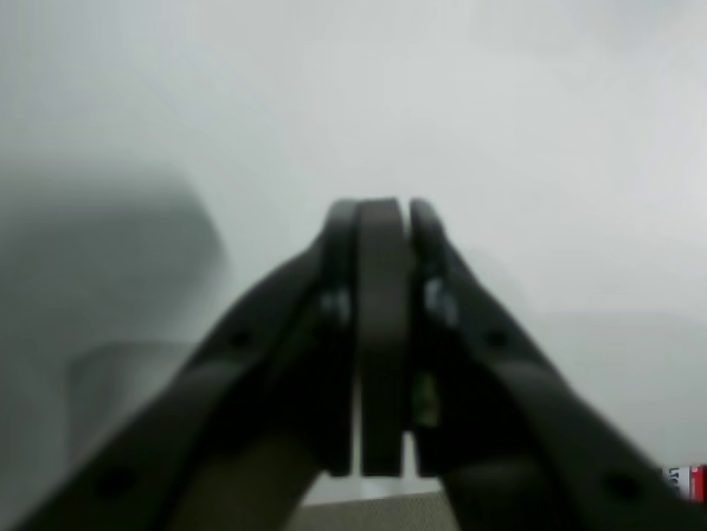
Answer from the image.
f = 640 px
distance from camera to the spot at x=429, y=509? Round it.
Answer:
97 cm.
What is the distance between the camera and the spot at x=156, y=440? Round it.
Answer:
7 cm.
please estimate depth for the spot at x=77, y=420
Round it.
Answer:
18 cm.
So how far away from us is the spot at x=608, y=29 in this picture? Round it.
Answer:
15 cm.
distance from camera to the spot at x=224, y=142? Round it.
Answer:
16 cm.
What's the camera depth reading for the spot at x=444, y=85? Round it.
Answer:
16 cm.
